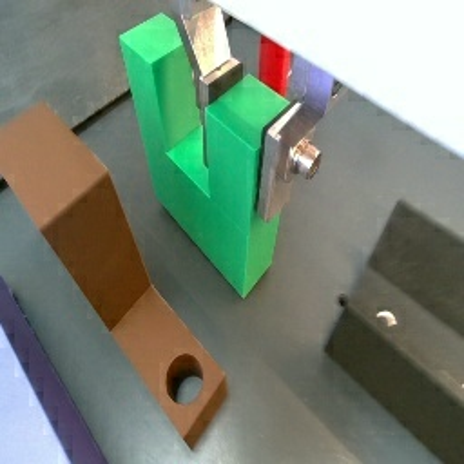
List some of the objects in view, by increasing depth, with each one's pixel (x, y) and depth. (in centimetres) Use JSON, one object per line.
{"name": "brown bracket", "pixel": [67, 193], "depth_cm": 10.9}
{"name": "purple block", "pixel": [75, 437], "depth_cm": 12.9}
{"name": "black metal bracket", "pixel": [455, 332], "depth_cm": 17.4}
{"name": "red block", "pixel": [274, 62], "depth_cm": 20.1}

